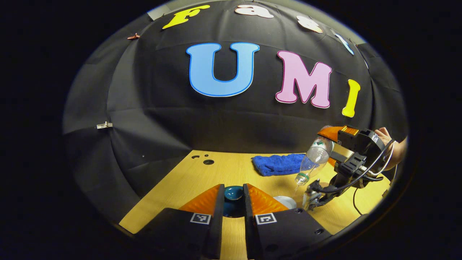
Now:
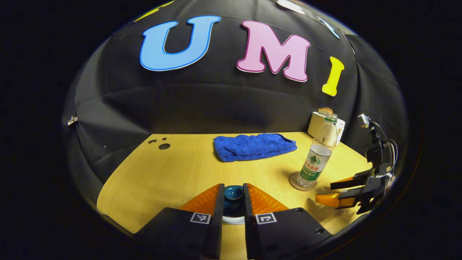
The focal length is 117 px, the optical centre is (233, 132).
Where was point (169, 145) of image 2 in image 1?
[212, 161]
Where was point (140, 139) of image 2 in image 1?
[181, 153]
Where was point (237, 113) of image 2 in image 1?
[273, 136]
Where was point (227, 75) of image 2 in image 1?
[267, 105]
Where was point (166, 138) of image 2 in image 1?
[208, 155]
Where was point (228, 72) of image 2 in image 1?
[268, 101]
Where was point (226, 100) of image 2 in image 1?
[265, 125]
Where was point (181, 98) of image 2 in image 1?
[227, 121]
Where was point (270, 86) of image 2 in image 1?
[301, 114]
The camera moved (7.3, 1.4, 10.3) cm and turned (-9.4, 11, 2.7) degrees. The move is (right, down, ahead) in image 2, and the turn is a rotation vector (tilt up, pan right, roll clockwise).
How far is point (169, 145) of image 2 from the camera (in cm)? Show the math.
Same point in image 1: (212, 161)
Lens distortion: too large to triangulate
Depth by eye ≈ 44.6 cm
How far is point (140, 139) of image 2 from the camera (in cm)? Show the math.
Same point in image 1: (181, 153)
Lens distortion: too large to triangulate
Depth by eye ≈ 48.6 cm
